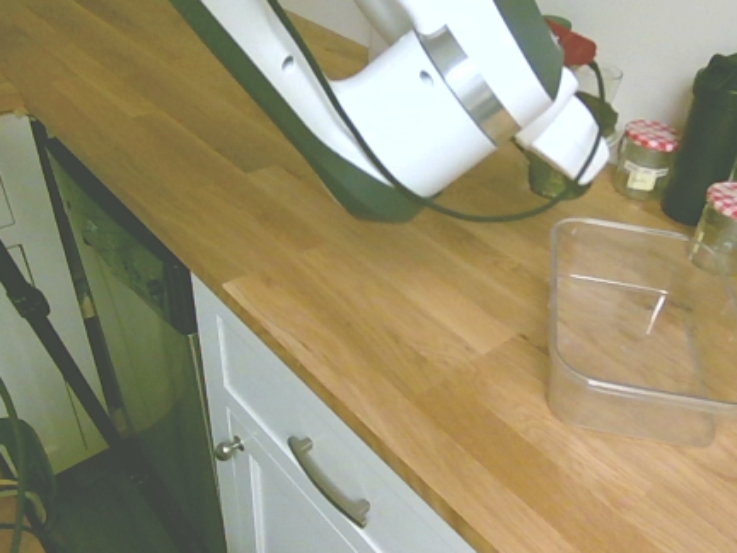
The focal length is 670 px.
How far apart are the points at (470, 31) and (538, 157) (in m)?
0.339
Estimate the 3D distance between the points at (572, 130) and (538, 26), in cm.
13.7
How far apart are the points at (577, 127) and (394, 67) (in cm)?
17.2
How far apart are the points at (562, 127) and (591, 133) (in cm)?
2.6
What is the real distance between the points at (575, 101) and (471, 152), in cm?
13.6
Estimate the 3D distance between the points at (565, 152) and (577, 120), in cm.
2.6
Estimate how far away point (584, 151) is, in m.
0.527
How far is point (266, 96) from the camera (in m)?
0.369
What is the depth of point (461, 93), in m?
0.396
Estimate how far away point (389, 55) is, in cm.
42.1
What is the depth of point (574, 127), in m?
0.513
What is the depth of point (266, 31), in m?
0.344
